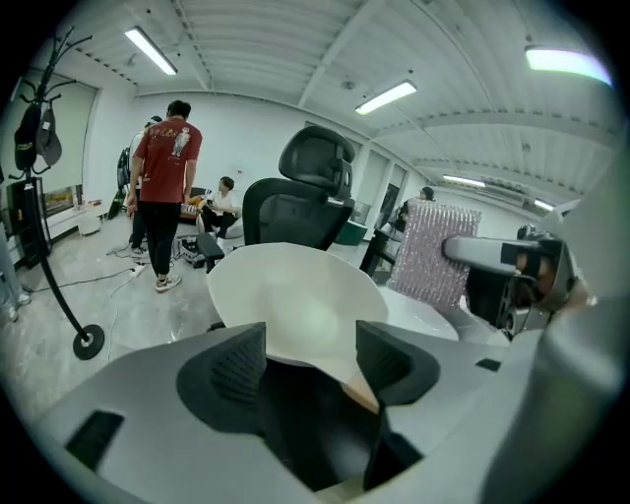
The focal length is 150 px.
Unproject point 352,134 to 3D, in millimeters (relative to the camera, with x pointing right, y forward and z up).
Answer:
(935, 3014, 2867)

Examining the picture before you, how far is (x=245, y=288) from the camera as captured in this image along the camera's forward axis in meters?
0.26

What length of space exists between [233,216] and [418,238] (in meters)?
2.62

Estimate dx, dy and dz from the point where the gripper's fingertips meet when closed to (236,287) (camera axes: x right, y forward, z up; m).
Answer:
(-0.144, 0.127, -0.011)

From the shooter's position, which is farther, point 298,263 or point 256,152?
point 256,152

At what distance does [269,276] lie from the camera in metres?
0.34

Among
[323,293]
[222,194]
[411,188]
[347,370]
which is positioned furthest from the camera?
[411,188]

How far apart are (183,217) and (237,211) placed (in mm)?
1129

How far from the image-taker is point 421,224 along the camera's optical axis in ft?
0.48

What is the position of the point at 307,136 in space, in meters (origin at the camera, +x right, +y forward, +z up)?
(-0.020, 0.356, 0.324)

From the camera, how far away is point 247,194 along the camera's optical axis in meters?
0.32

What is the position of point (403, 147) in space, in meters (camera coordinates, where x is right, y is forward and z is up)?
(2.316, 3.067, 2.732)

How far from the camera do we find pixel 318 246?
724 mm

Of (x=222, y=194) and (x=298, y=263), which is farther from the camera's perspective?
(x=222, y=194)

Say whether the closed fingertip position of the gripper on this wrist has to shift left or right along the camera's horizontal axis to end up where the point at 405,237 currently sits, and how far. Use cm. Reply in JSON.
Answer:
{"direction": "right", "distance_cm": 9.8}

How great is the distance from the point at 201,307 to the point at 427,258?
1.42 m

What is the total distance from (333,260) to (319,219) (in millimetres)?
220

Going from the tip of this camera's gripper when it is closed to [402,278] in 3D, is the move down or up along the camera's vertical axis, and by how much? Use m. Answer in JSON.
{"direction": "up", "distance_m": 0.022}

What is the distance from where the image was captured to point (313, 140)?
0.37m

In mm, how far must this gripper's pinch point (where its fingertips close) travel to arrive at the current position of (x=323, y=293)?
244

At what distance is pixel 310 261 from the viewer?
0.39m

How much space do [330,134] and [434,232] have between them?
1.359ft

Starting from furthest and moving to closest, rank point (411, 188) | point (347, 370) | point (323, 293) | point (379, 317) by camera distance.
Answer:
point (411, 188) > point (323, 293) > point (379, 317) > point (347, 370)

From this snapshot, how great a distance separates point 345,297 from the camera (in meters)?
0.33

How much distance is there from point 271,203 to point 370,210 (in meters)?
4.40

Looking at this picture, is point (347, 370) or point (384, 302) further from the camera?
point (384, 302)

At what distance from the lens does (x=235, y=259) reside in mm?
264
